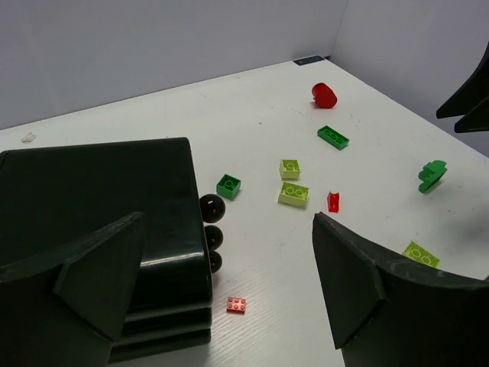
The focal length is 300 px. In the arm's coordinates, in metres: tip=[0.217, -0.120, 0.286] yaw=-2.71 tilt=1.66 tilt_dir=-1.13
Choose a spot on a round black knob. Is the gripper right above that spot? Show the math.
Round black knob: pixel (212, 206)
Where the gripper would land: (212, 366)
Offset right in the picture ≈ -0.011 m
Offset up in the picture ≈ 0.106 m
Picture right, in the arm's axes = (cos(yaw), sin(yaw)) = (cos(-2.71), sin(-2.71)) = (-0.908, -0.418)
Picture up, in the arm's axes = (-sin(yaw), cos(yaw)) = (0.418, -0.908)
Move = offset right × picture right + offset up × picture up = -0.011 × (-0.908, -0.418) + 0.106 × (0.418, -0.908) = (0.054, -0.092) m
New position = tip + move = (0.217, -0.120) + (0.054, -0.092) = (0.271, -0.212) m
Length of the move = √(0.054² + (-0.092)²) = 0.107 m
Lined up (within 0.02 m)? 0.107 ≥ 0.02, so no
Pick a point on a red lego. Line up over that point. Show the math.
Red lego: pixel (333, 198)
Where the gripper would land: (212, 366)
Offset right in the picture ≈ 0.195 m
Offset up in the picture ≈ 0.260 m
Picture right, in the arm's axes = (cos(yaw), sin(yaw)) = (cos(-2.71), sin(-2.71)) = (-0.908, -0.418)
Picture up, in the arm's axes = (-sin(yaw), cos(yaw)) = (0.418, -0.908)
Move = offset right × picture right + offset up × picture up = 0.195 × (-0.908, -0.418) + 0.260 × (0.418, -0.908) = (-0.068, -0.318) m
New position = tip + move = (0.217, -0.120) + (-0.068, -0.318) = (0.149, -0.438) m
Length of the move = √((-0.068)² + (-0.318)²) = 0.325 m
Lined up to begin with (within 0.02 m)? 0.325 ≥ 0.02, so no
